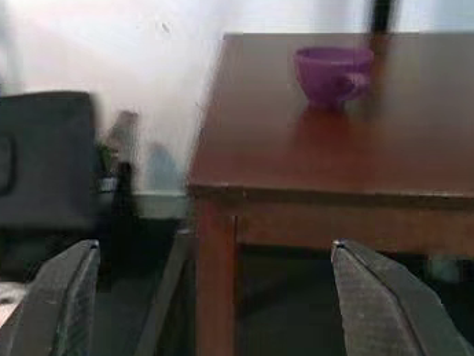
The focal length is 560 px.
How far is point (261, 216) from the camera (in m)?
0.503
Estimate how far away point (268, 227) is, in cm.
50.7
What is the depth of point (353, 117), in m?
0.618
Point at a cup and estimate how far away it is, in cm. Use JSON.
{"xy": [330, 74], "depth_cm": 62.0}
